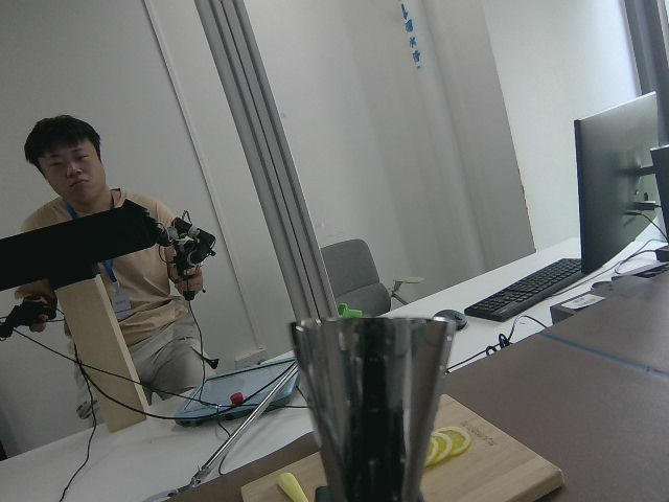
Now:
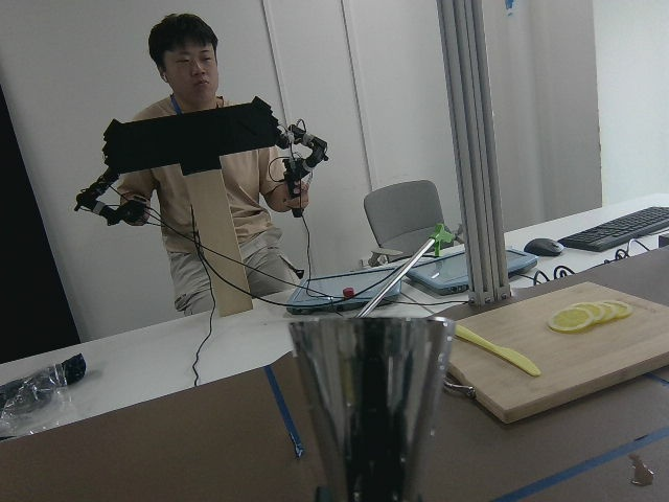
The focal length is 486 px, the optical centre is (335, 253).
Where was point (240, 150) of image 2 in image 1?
[118, 254]
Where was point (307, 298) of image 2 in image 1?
[196, 408]
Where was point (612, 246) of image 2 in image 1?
[514, 314]
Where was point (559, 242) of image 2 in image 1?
[465, 311]
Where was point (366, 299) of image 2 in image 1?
[253, 406]
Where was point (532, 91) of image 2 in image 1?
[453, 140]
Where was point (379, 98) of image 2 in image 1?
[305, 160]
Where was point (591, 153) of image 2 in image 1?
[515, 196]
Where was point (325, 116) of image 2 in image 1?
[251, 184]
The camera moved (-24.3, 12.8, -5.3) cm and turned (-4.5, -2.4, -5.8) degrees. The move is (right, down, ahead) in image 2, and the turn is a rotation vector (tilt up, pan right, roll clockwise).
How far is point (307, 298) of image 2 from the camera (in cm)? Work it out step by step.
In image 1: (196, 408)
Lens distortion: small
With the camera's turn undone = (196, 408) rotated by (4.5, 2.4, 5.8) degrees = (208, 352)
Shift in x = 208 - 307 = -99 px
Pixels from centre = 208 - 335 = -127 px
Depth = (focal length * move right - pixels from centre * move ahead) / shift = (486 * (-24.3) - (-127) * (-5.3)) / (-99) = (-11809.8 - 673.1) / (-99) = -12482.9 / (-99) = 126.1 cm
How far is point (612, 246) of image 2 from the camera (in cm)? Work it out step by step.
In image 1: (514, 314)
Lens distortion: small
With the camera's turn undone = (514, 314) rotated by (4.5, 2.4, 5.8) degrees = (531, 295)
Shift in x = 531 - 612 = -81 px
Pixels from centre = 531 - 335 = 196 px
Depth = (focal length * move right - pixels from centre * move ahead) / shift = (486 * (-24.3) - 196 * (-5.3)) / (-81) = (-11809.8 - (-1038.8)) / (-81) = -10771 / (-81) = 133.0 cm
